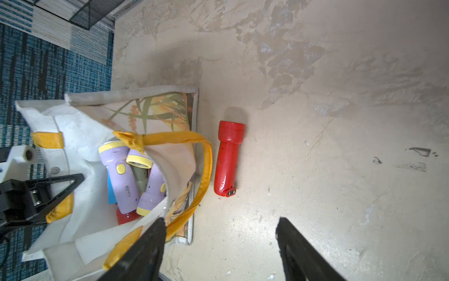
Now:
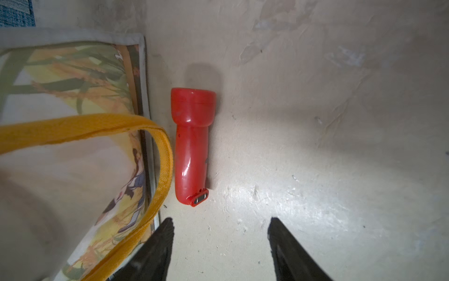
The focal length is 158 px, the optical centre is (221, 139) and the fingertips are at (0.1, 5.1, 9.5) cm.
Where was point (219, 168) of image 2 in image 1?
[244, 174]
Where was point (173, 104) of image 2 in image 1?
[220, 129]
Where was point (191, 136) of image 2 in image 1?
[229, 149]
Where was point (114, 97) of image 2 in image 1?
[184, 124]
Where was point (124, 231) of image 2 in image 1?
[175, 215]
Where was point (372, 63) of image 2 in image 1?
[332, 114]
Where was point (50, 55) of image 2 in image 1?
[158, 100]
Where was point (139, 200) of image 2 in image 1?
[188, 193]
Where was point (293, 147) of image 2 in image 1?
[293, 159]
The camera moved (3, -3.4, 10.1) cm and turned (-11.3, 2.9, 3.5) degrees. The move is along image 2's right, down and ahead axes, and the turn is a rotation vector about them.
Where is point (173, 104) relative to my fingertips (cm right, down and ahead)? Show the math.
In image 1: (220, 129)
Lens distortion: small
Corrected for the turn = (220, 129) rotated by (11.3, -2.9, -3.5) degrees = (210, 97)
Shift in x = 210 − 173 = 37 px
Pixels from centre = 210 − 221 = -11 px
Depth = (focal length × move right − pixels from centre × move ahead) ÷ shift = (158 × 3 − (-11) × 10.1) ÷ 37 = (474 − (-111.1)) ÷ 37 = 585.1 ÷ 37 = 15.8 cm
Right of the camera ≈ -4.9 cm
Down from the camera ≈ -3.3 cm
From the fingertips = (right, down, depth) − fingertips = (-4.9, -3.3, 15.8) − (0.1, 5.1, 9.5) = (-5.0, -8.4, 6.3) cm
Between the fingers? no
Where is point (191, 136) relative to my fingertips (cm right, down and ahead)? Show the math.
In image 1: (229, 149)
Lens distortion: small
Corrected for the turn = (229, 149) rotated by (11.3, -2.9, -3.5) degrees = (221, 117)
Shift in x = 221 − 191 = 30 px
Pixels from centre = 221 − 221 = 0 px
Depth = (focal length × move right − pixels from centre × move ahead) ÷ shift = (158 × 3 − 0 × 10.1) ÷ 30 = (474 − 0) ÷ 30 = 474 ÷ 30 = 15.8 cm
Right of the camera = (x − centre x) × depth ÷ focal length = (191 − 221) × 15.8 ÷ 158 = -3.0 cm
Down from the camera = (y − centre y) × depth ÷ focal length = (136 − 139) × 15.8 ÷ 158 = -0.3 cm
From the fingertips = (right, down, depth) − fingertips = (-3.0, -0.3, 15.8) − (0.1, 5.1, 9.5) = (-3.1, -5.4, 6.3) cm
Between the fingers? no
